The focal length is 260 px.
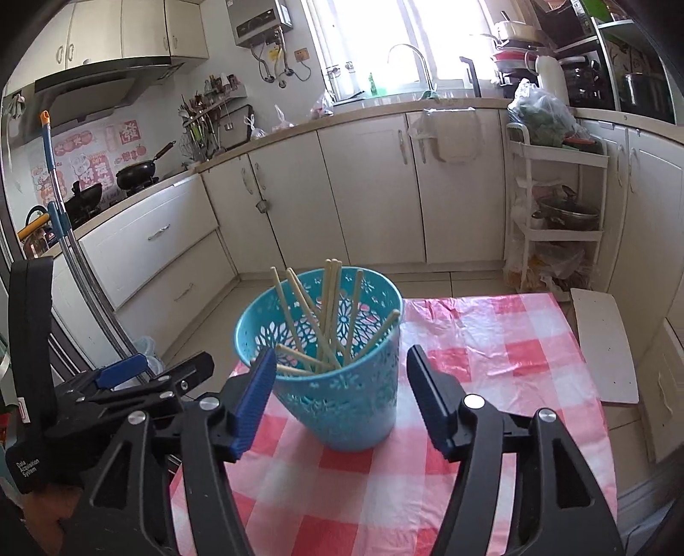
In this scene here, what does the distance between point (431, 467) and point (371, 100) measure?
1.632m

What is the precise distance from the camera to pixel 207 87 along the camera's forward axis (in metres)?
1.260

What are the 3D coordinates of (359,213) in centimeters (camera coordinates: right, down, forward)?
(7.5, -31.7, 111.5)

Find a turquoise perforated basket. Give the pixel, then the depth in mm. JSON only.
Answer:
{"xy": [342, 411], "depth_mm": 173}

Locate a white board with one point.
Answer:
(603, 342)

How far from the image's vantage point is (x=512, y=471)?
6.46 inches

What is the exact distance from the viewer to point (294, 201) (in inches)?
45.65

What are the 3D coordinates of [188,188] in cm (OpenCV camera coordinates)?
(-78.3, -49.8, 111.0)

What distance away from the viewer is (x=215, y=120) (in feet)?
4.501

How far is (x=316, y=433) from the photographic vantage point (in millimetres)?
213

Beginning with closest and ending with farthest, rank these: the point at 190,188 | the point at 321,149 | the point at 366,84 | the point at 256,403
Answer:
the point at 256,403
the point at 321,149
the point at 190,188
the point at 366,84

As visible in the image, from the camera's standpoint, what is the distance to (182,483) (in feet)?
0.678

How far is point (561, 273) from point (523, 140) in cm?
51.9

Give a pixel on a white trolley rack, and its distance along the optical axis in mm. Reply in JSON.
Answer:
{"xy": [556, 214], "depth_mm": 636}

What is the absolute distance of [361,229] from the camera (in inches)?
45.57

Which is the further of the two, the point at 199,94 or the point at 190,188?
the point at 199,94

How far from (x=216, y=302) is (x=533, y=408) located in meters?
1.498

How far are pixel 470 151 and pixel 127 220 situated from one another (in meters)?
1.340

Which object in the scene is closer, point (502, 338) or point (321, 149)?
point (502, 338)

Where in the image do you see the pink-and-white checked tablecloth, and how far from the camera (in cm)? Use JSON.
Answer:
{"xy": [492, 342], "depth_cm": 30.5}

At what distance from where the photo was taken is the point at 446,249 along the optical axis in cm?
108.8
